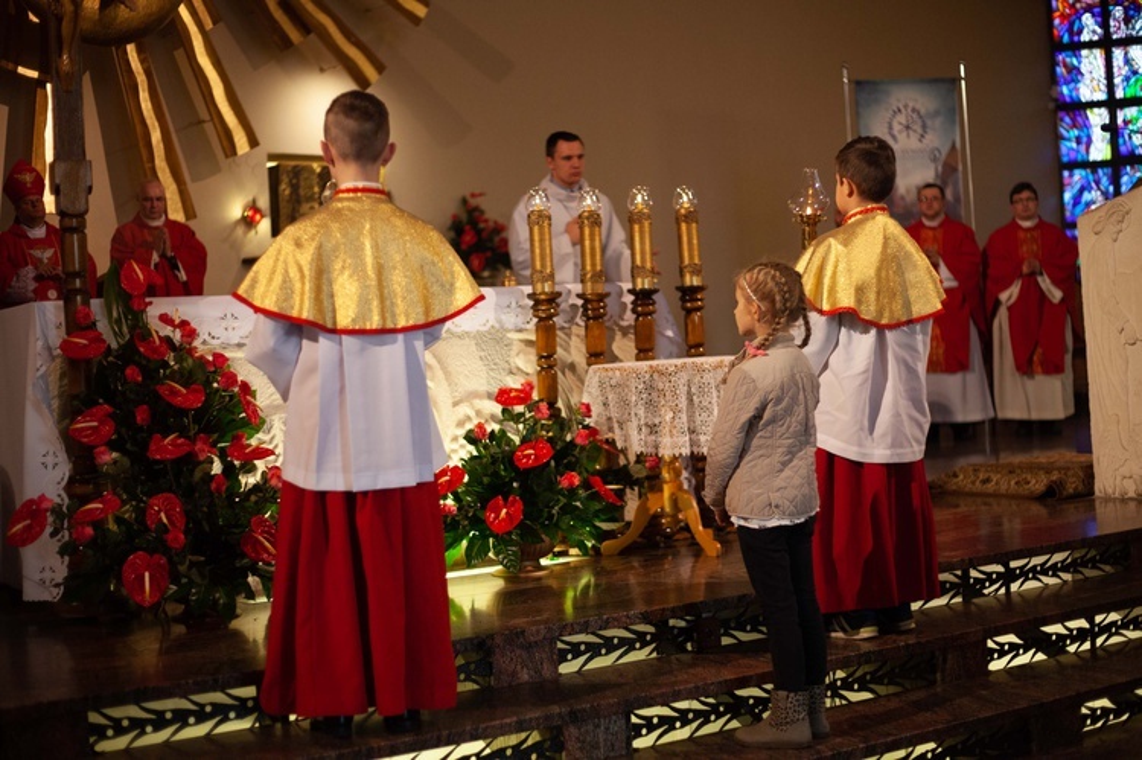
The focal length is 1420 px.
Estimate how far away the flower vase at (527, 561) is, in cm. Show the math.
Endpoints: (493, 574), (553, 544)
Physical size ≈ 25.5 cm
Size in the image = sqrt((553 - 493)^2 + (574 - 544)^2) = 67 px
Depth = focal length * physical size / size in the image = 1420 * 25.5 / 67 = 540.4 cm
